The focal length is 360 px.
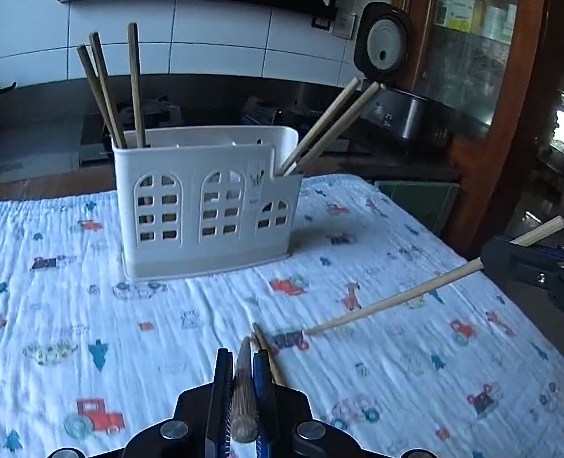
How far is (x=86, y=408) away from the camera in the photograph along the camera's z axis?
0.679 feet

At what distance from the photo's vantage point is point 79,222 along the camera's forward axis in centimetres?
41.6

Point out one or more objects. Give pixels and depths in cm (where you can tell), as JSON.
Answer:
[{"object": "dark chopstick", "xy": [243, 396]}, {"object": "white utensil caddy", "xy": [208, 201], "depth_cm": 33.1}, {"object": "cloth-covered table", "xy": [9, 331], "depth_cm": 24.5}]

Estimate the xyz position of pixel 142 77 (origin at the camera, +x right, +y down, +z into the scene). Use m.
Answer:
(-0.420, -0.488, 0.982)

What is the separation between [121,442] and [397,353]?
255 mm

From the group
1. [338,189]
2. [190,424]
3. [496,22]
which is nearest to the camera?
[190,424]

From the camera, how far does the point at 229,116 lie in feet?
3.509

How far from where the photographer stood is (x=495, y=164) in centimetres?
99.6

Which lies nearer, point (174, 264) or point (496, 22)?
point (174, 264)

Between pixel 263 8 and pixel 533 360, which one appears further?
pixel 263 8

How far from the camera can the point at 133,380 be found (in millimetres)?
240

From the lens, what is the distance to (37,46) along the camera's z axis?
2.554 feet

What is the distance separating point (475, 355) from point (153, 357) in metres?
0.327

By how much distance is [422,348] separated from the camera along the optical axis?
328 mm

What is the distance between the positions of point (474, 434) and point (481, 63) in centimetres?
122.7

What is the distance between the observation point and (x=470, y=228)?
1109 millimetres

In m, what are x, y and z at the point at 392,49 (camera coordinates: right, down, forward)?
(0.421, -0.674, 1.163)

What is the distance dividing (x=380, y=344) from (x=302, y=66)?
3.803ft
